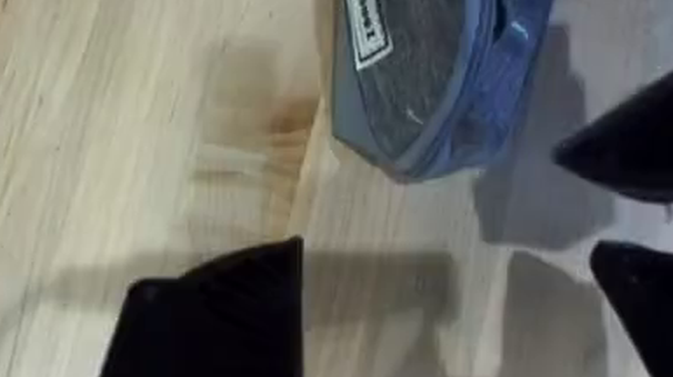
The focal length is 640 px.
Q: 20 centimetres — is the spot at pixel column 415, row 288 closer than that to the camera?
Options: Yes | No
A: No
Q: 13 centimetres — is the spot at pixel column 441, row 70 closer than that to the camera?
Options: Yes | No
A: No
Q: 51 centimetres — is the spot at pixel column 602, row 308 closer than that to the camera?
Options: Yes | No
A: Yes
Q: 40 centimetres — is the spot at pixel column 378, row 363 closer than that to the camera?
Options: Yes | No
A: Yes
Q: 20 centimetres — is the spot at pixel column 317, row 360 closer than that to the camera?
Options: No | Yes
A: No
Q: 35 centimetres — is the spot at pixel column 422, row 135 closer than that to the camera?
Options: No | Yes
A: Yes
